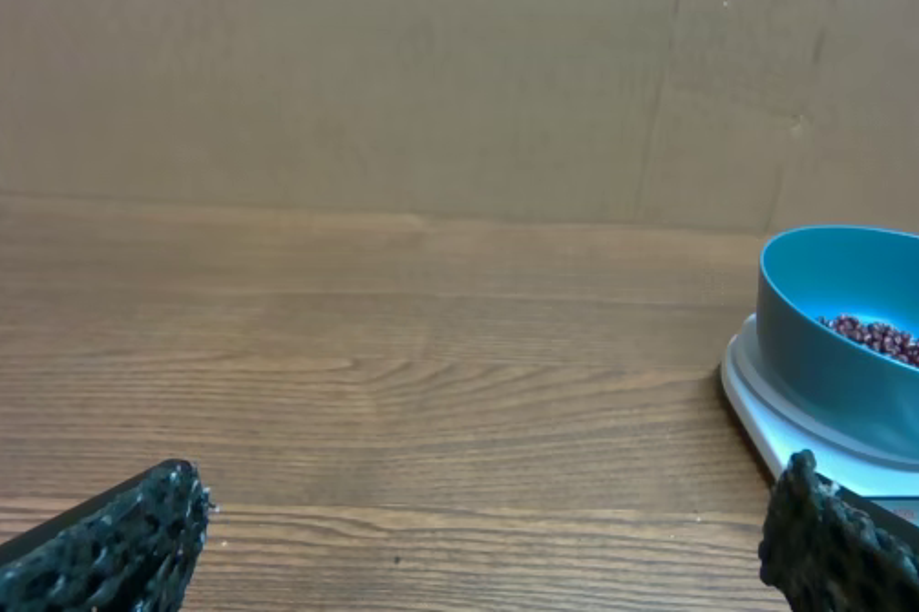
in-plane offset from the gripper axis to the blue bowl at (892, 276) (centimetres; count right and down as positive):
[26, 9]
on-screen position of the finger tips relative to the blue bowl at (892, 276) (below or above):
below
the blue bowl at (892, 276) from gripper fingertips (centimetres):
39
